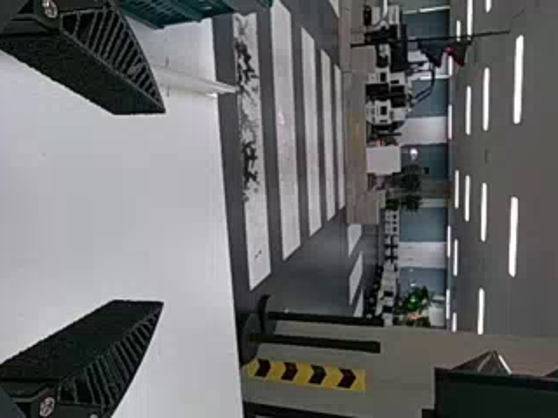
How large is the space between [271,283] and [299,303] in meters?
0.87

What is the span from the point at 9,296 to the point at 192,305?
282 mm

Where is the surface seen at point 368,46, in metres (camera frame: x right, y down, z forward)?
(1.501, -2.721, 6.202)

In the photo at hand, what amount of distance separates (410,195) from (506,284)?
7.21 meters

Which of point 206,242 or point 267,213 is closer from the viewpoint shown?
point 206,242

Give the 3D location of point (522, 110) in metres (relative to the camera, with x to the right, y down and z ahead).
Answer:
(3.536, -1.435, 5.287)

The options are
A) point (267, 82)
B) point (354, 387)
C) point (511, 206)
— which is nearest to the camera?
point (354, 387)

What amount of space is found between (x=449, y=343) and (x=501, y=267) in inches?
183.11

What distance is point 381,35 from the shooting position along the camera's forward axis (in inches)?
302.55

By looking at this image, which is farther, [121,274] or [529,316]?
[529,316]

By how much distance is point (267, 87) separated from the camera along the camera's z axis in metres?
2.97

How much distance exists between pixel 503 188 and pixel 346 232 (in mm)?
2829

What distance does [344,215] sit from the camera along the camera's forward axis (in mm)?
6333

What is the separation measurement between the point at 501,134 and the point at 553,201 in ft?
9.10

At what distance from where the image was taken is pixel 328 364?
256.4 cm

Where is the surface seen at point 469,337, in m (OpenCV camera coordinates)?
(1.444, 0.970, 2.781)

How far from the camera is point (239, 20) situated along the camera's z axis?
2.47 metres

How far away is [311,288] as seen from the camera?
4.23 meters

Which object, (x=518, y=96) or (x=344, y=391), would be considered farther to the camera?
(x=518, y=96)

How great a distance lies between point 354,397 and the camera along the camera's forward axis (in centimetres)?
229.9

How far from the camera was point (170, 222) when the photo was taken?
52.4 centimetres

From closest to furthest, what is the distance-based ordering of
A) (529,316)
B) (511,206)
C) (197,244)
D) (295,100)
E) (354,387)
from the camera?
(197,244)
(354,387)
(295,100)
(529,316)
(511,206)

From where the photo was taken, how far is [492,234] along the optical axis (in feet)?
23.25
